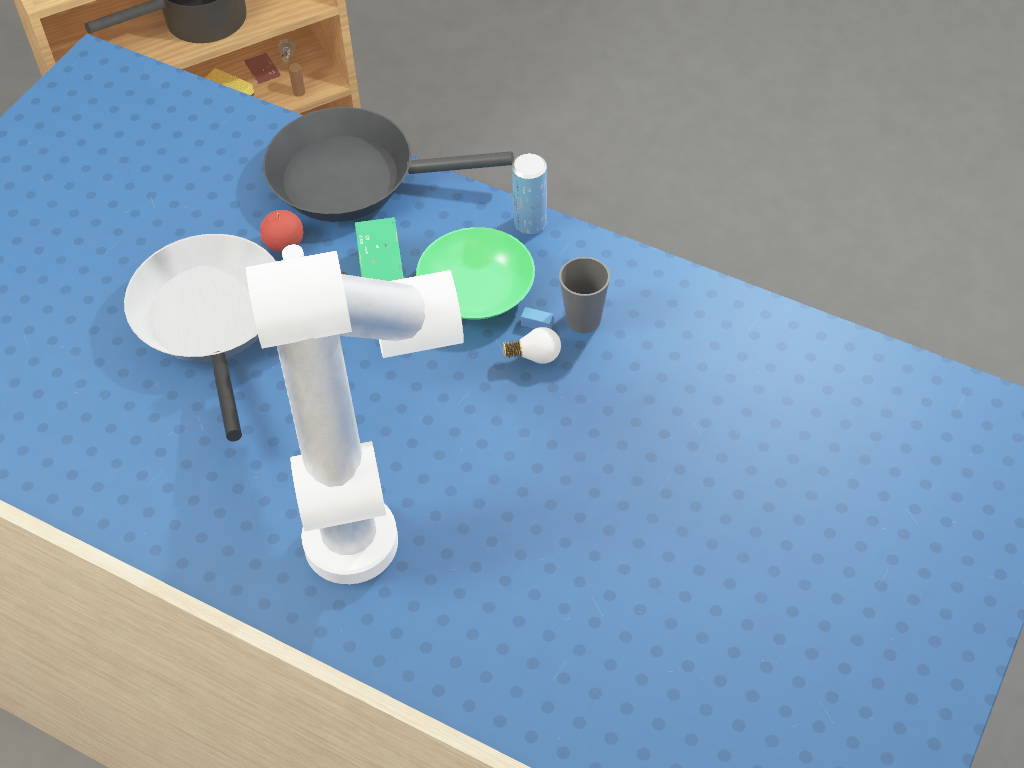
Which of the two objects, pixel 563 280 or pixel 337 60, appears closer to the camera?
pixel 563 280

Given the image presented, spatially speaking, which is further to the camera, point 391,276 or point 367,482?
point 391,276

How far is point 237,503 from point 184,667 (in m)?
0.237

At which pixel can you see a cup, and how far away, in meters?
(584,292), 2.246 meters

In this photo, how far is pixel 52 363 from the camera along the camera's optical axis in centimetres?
223.4

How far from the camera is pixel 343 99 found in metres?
3.340

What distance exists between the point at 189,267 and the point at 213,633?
68.2 cm

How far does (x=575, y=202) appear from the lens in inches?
143.76

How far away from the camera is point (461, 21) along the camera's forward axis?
405.4 centimetres

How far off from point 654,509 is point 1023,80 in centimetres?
233.6

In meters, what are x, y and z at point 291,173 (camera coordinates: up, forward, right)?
(0.346, 2.447, -0.362)

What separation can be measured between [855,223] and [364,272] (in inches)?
67.91

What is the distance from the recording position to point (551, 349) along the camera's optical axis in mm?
2174

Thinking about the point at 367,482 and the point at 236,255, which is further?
the point at 236,255

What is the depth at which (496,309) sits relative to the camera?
2262 mm

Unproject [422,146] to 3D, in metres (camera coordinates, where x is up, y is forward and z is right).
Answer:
(0.602, 3.778, -0.227)

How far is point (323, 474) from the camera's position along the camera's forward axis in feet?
6.093

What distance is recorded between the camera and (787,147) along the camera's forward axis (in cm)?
374.3
